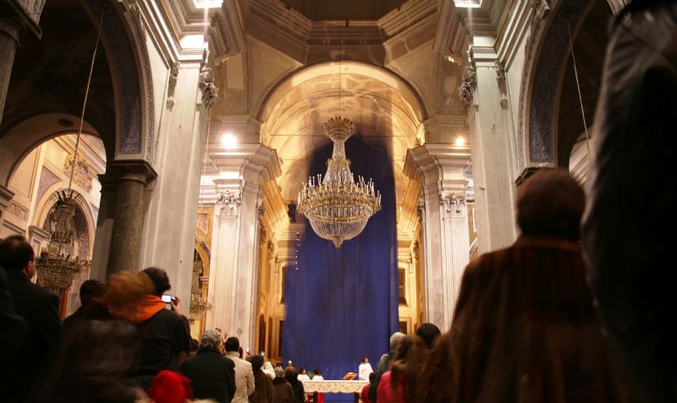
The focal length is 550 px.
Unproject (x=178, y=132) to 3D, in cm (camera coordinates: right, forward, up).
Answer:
(-210, 720, 90)

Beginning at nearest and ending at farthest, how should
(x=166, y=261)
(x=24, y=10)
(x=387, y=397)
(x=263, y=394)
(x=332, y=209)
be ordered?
(x=387, y=397) → (x=24, y=10) → (x=263, y=394) → (x=166, y=261) → (x=332, y=209)

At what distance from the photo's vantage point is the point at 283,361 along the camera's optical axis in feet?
54.0

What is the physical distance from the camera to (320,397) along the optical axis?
1315cm

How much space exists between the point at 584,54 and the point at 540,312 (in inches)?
296

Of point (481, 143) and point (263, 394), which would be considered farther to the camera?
point (481, 143)

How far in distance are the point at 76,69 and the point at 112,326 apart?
25.3ft

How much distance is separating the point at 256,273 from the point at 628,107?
13282 millimetres

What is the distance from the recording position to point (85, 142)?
44.6ft

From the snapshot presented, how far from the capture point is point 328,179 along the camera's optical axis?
12.4 meters

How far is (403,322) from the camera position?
22344 mm

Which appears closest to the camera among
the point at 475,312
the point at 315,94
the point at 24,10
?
the point at 475,312

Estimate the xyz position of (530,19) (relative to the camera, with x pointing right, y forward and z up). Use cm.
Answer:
(229, 657, 217)

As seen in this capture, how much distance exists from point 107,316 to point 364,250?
1499cm

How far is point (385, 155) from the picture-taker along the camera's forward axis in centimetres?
1706

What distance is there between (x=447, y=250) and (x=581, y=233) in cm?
1219

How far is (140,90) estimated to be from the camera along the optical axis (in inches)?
264

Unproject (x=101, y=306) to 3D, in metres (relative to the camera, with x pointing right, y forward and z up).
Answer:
(-0.94, 2.18, -0.41)

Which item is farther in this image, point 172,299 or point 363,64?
point 363,64

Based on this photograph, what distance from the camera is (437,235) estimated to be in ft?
43.6

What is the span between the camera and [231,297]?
11969 millimetres

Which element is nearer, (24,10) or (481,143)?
(24,10)

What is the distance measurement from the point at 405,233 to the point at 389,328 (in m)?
7.42
